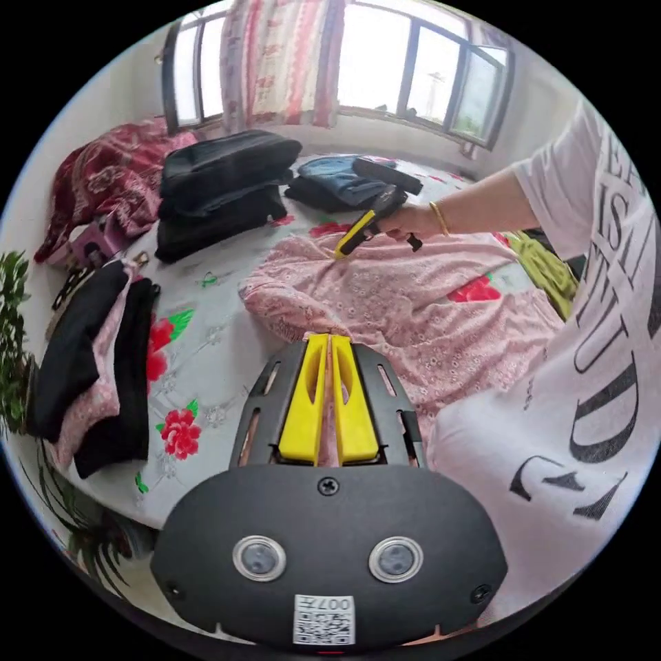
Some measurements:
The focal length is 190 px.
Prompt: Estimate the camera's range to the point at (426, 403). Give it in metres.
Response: The point at (426, 403) sits about 0.235 metres away.

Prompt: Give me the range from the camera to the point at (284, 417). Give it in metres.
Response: It's about 0.071 metres away.

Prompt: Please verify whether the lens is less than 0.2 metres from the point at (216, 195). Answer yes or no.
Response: no

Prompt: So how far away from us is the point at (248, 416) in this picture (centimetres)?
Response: Roughly 7.0 centimetres.

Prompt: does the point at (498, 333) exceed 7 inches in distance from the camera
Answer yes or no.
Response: yes

